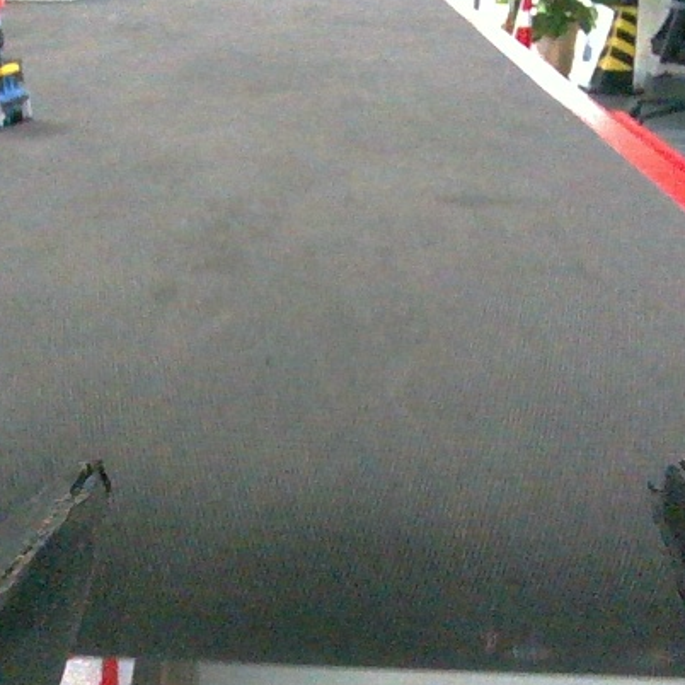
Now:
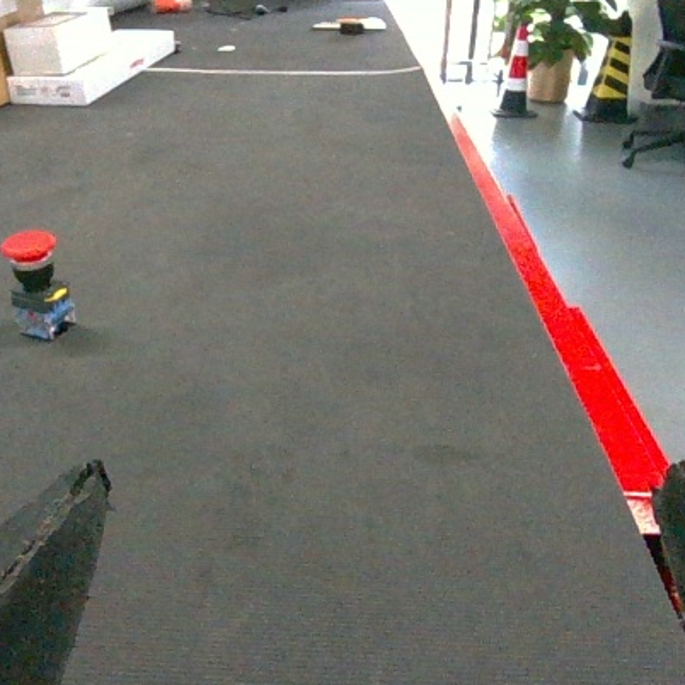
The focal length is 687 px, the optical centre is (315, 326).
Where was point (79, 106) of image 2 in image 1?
[60, 1]
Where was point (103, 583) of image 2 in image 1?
[31, 294]
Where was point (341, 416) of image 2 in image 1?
[345, 176]
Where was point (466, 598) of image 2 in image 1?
[514, 306]
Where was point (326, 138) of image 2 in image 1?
[326, 19]
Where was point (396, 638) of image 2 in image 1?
[422, 337]
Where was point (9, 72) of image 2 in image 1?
out of view
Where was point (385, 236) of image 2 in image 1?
[393, 72]
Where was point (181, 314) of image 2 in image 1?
[157, 114]
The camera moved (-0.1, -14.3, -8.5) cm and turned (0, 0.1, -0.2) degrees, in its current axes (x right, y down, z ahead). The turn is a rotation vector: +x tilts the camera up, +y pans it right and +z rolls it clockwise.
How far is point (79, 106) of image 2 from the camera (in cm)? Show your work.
Same point in image 1: (60, 1)
Lens distortion: small
Corrected for the turn = (60, 1) rotated by (0, -0.1, 0.2) degrees = (60, 0)
Disparity in y = 0 - 106 = -106 px
Pixels from centre = 0 - 326 = -326 px
Depth = (focal length · move down - pixels from centre · move ahead) / disparity = (687 · (-14.3) - (-326) · (-8.5)) / (-106) = (-9824.1 - 2771) / (-106) = -12595.1 / (-106) = 118.8 cm
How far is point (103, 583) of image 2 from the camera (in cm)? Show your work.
Same point in image 1: (31, 294)
Lens distortion: small
Corrected for the turn = (31, 294) rotated by (0, -0.1, 0.2) degrees = (30, 293)
Disparity in y = 293 - 583 = -290 px
Pixels from centre = 293 - 326 = -33 px
Depth = (focal length · move down - pixels from centre · move ahead) / disparity = (687 · (-14.3) - (-33) · (-8.5)) / (-290) = (-9824.1 - 280.5) / (-290) = -10104.6 / (-290) = 34.8 cm
